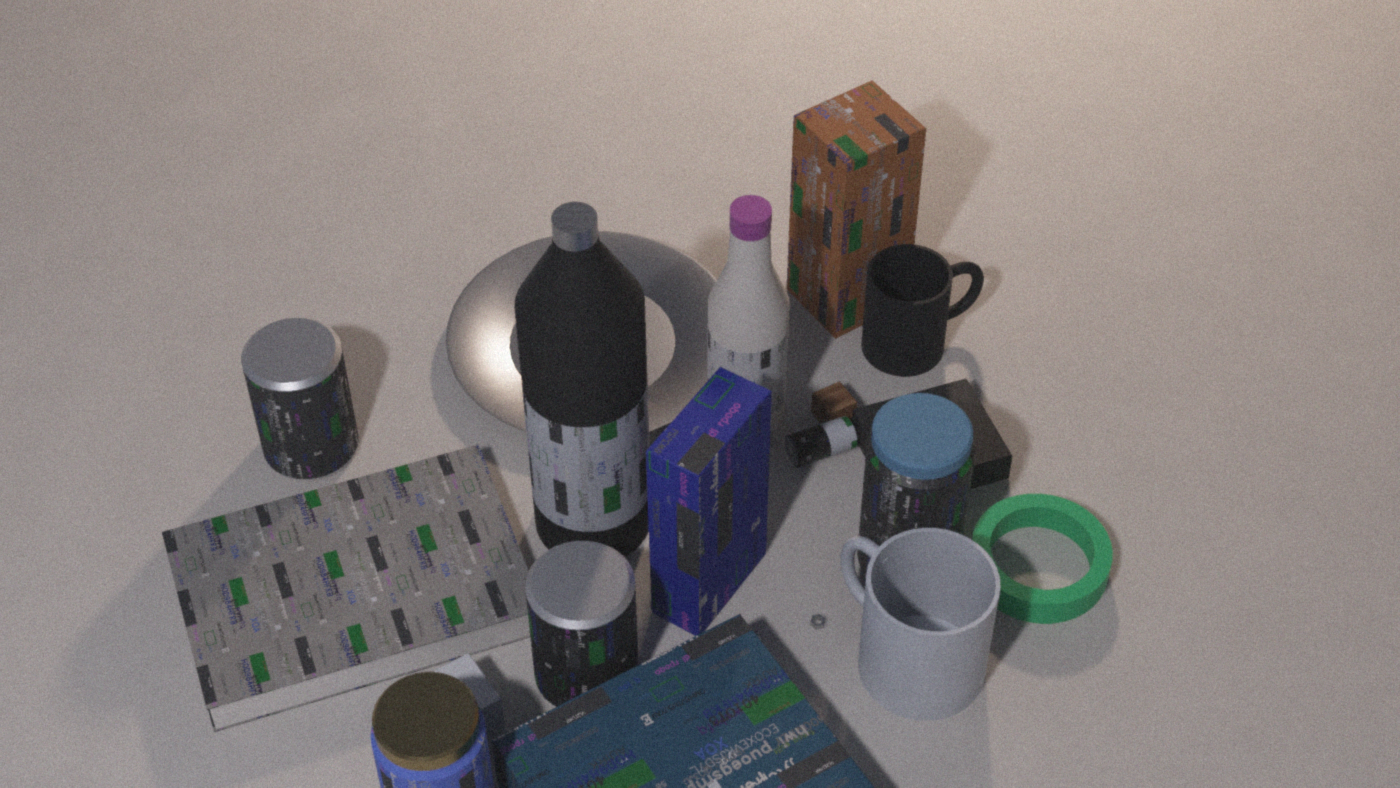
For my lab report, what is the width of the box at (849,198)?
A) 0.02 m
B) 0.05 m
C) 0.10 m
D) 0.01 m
C) 0.10 m

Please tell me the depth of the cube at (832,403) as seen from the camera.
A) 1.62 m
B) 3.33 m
A) 1.62 m

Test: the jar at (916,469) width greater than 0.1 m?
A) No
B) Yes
A) No

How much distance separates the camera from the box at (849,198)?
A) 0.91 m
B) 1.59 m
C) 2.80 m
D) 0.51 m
B) 1.59 m

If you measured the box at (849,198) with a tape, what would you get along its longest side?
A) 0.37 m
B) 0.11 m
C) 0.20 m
C) 0.20 m

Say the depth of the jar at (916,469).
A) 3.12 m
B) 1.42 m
B) 1.42 m

